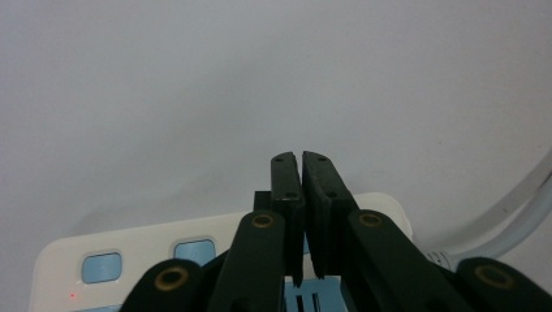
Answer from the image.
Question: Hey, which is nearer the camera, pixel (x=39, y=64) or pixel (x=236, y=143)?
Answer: pixel (x=236, y=143)

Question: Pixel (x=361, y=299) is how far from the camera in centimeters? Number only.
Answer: 6.4

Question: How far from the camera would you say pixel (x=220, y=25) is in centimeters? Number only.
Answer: 19.7

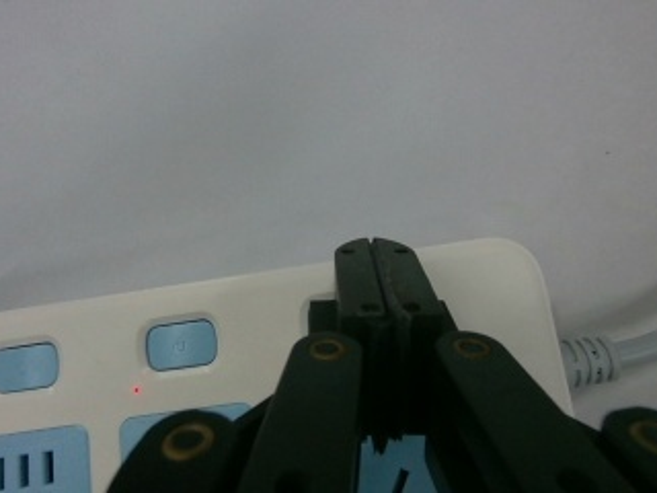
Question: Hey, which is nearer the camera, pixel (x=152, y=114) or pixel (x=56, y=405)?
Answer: pixel (x=56, y=405)

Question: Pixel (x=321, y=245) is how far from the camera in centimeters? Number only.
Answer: 14.6

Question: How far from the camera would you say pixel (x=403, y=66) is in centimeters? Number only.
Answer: 15.4

